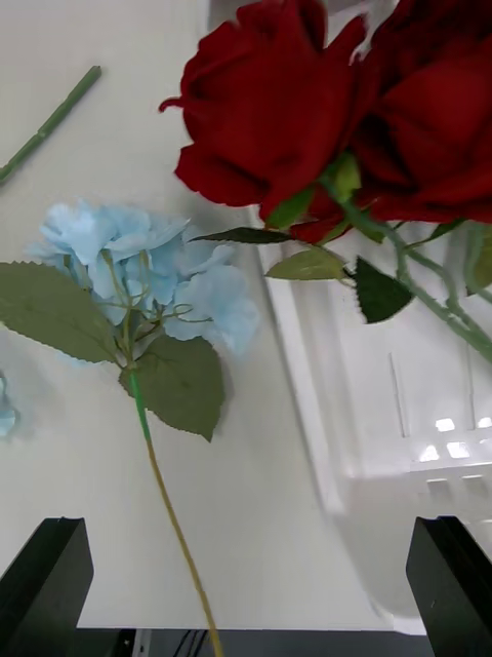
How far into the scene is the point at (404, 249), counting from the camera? around 10.1 inches
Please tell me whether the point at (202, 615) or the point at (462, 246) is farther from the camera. the point at (202, 615)
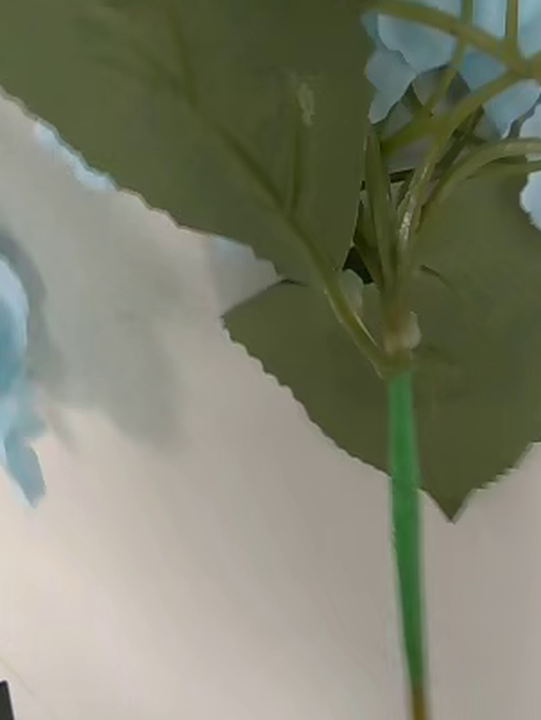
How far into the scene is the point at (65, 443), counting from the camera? around 9.6 inches
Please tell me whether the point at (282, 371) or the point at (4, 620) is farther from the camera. the point at (4, 620)
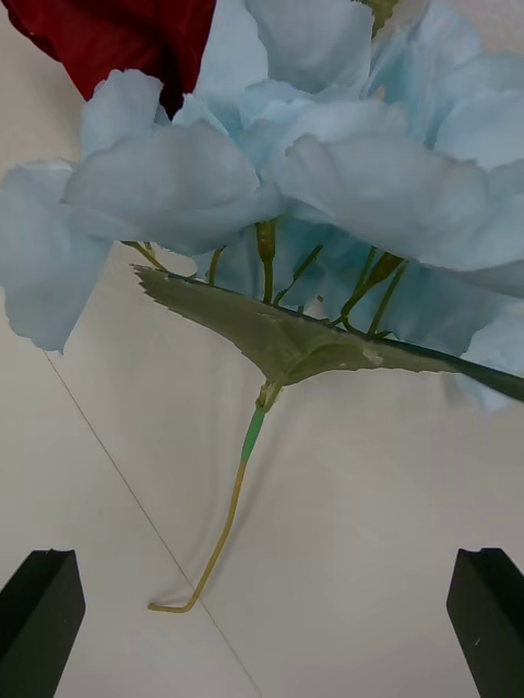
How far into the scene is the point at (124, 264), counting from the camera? around 6.9 inches
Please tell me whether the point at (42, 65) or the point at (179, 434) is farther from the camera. the point at (179, 434)
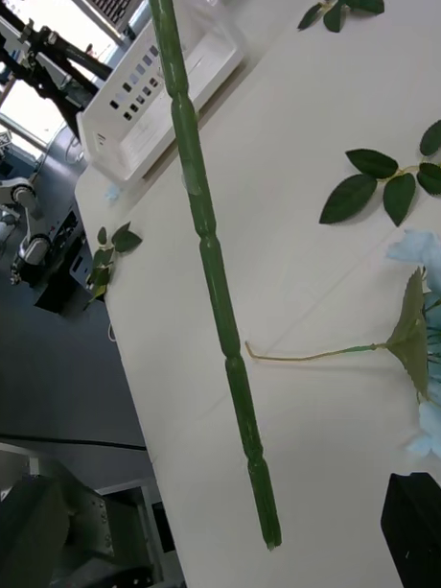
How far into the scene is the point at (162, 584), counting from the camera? around 23.1 inches
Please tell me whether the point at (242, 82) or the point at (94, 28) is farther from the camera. the point at (94, 28)
